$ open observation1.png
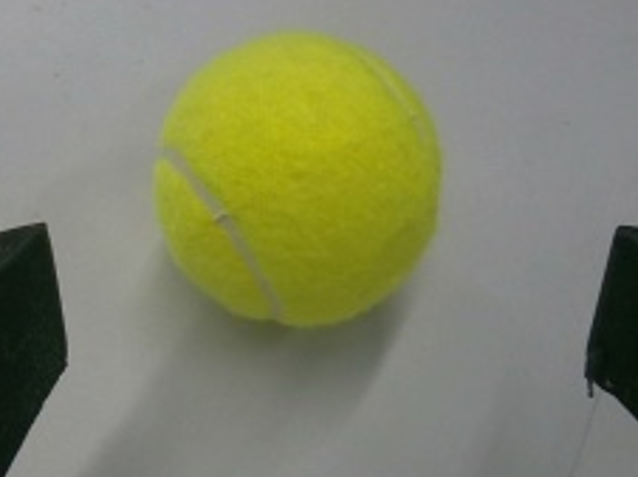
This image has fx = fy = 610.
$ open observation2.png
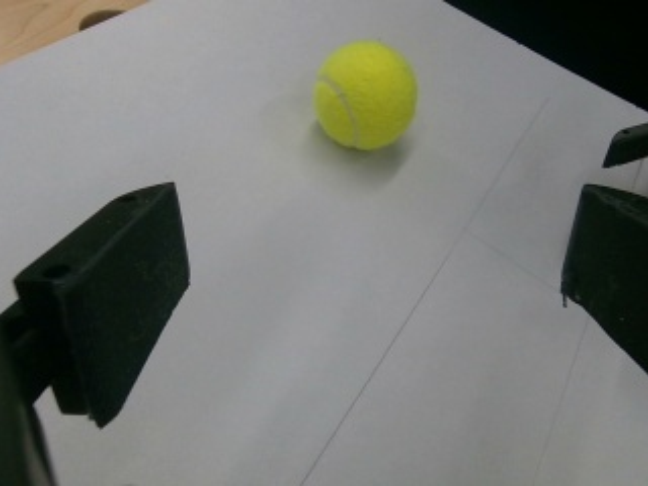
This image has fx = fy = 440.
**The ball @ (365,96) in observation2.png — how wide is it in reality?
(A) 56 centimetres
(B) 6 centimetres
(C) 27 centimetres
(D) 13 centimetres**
B

